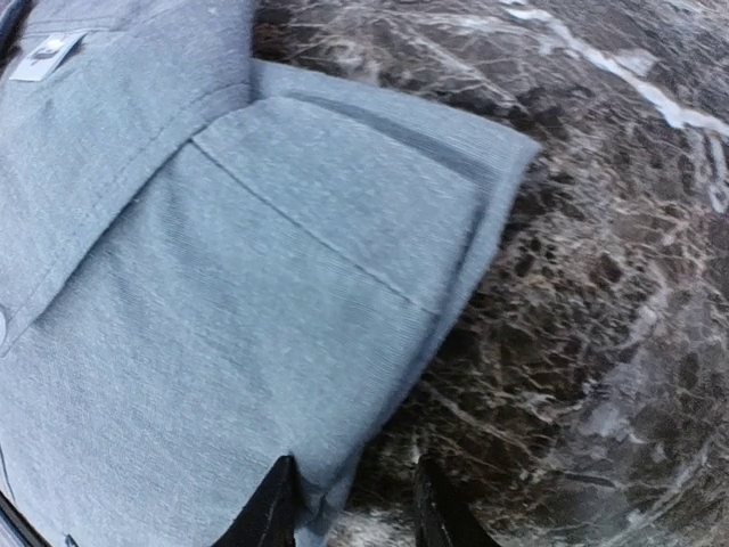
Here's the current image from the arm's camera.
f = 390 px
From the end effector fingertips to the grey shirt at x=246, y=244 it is six centimetres.
